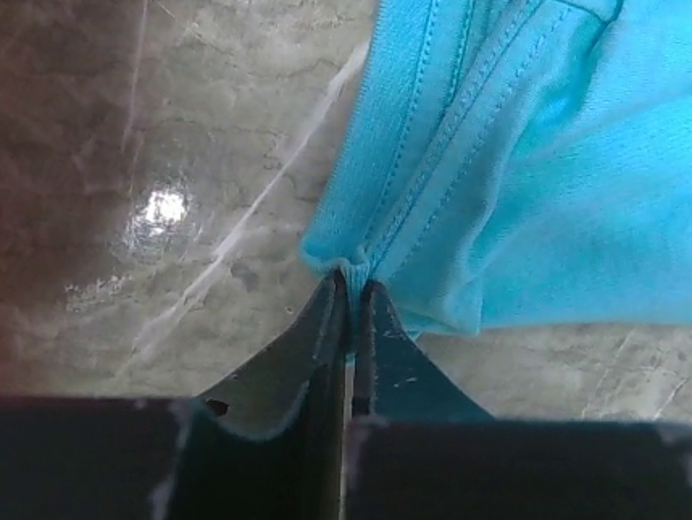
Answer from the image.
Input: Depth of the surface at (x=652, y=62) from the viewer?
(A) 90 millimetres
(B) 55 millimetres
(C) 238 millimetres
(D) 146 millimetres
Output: D
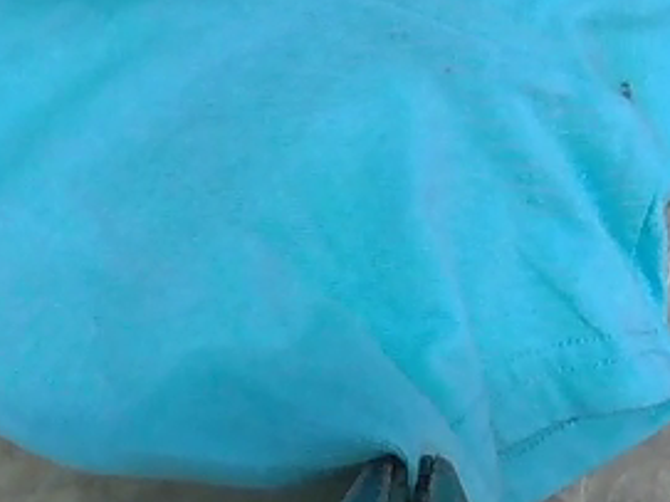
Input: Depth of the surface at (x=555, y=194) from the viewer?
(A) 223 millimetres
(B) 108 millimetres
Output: A
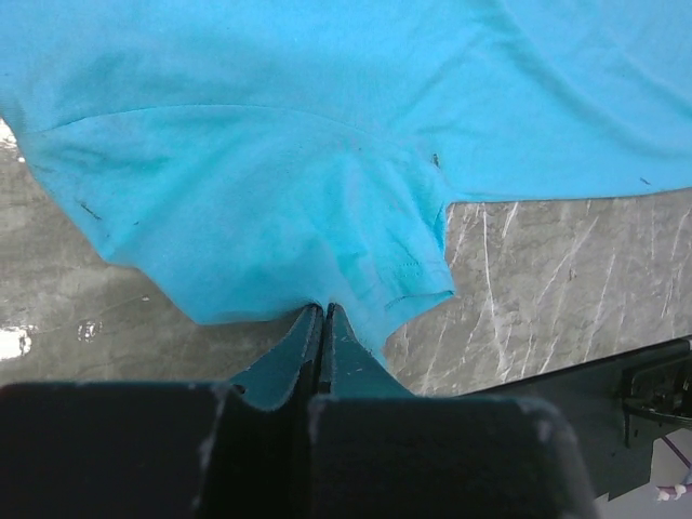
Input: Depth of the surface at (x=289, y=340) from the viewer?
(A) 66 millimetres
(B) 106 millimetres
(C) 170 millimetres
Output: B
